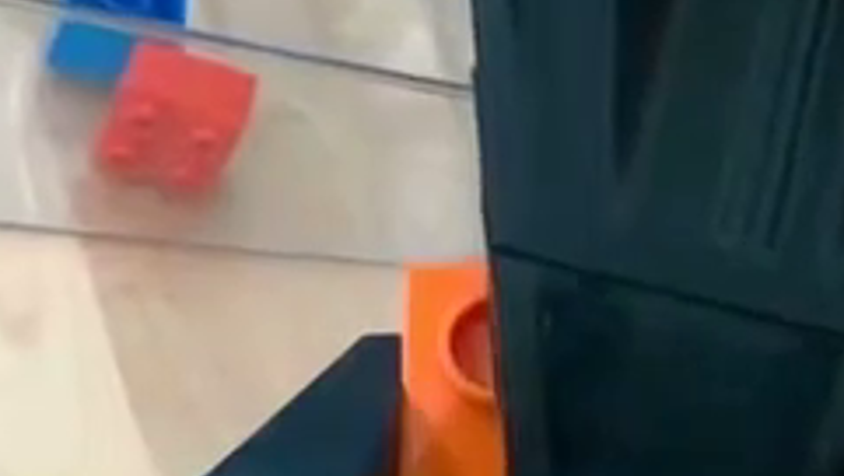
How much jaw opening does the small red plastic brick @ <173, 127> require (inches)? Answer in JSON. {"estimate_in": 1.3}
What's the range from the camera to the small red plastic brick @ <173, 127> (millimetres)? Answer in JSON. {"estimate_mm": 296}
